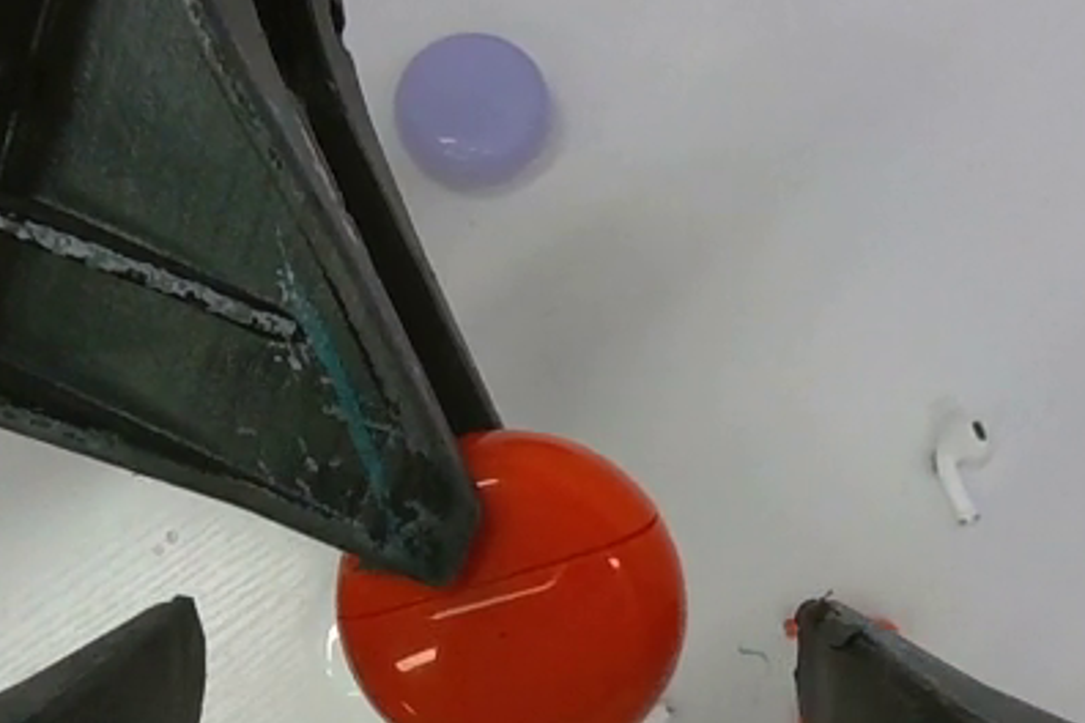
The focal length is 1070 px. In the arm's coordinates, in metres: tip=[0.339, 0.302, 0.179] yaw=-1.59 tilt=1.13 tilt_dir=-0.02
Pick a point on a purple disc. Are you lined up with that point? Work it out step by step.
Purple disc: pixel (472, 99)
Where the gripper would land, going straight down: (499, 622)
Offset right in the image ~ -0.010 m
Offset up in the image ~ 0.184 m
Image right, in the arm's axes = (cos(yaw), sin(yaw)) = (cos(-1.59), sin(-1.59)) = (-0.019, -1.000)
Image up, in the arm's axes = (-sin(yaw), cos(yaw)) = (1.000, -0.019)
Move = offset right * image right + offset up * image up = -0.010 * (-0.019, -1.000) + 0.184 * (1.000, -0.019) = (0.184, 0.007) m
Goal = tip + move = (0.339, 0.302) + (0.184, 0.007) = (0.523, 0.309) m
Distance to move = sqrt(0.184**2 + 0.007**2) = 0.184 m
Lined up (within 0.02 m)? 0.184 >= 0.02, so no
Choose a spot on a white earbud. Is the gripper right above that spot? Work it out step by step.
White earbud: pixel (960, 445)
Where the gripper would land, going straight down: (499, 622)
Offset right in the image ~ 0.137 m
Offset up in the image ~ 0.074 m
Image right, in the arm's axes = (cos(yaw), sin(yaw)) = (cos(-1.59), sin(-1.59)) = (-0.019, -1.000)
Image up, in the arm's axes = (-sin(yaw), cos(yaw)) = (1.000, -0.019)
Move = offset right * image right + offset up * image up = 0.137 * (-0.019, -1.000) + 0.074 * (1.000, -0.019) = (0.071, -0.138) m
Goal = tip + move = (0.339, 0.302) + (0.071, -0.138) = (0.410, 0.164) m
Distance to move = sqrt(0.071**2 + (-0.138)**2) = 0.155 m
Lined up (within 0.02 m)? 0.155 >= 0.02, so no
